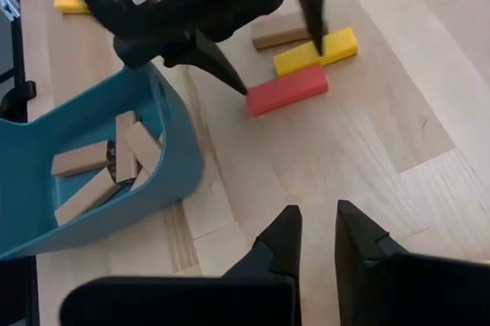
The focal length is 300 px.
**One person says the red block at 292,88 is left of the thin tan block at 100,188 in the camera view; another says right. Which word did the correct person use: left or right?**
right

**If you reflected this image in a mirror held along its side edge, would the reflection show the red block at 292,88 to the left or right of the thin tan block at 100,188?**
left

**Trimming the picture strip by strip from its bottom, does the red block at 292,88 survive longer than the thin tan block at 100,188?**
yes

**Using top-left origin pixel coordinates, which of the red block at 292,88 or the thin tan block at 100,188 has the minimum vertical coordinate?**
the red block

**Which way should the camera turn, right or left, for the blue tray at 19,145 to still be visible after whatever is at the centre of the current view has left the frame?**
left

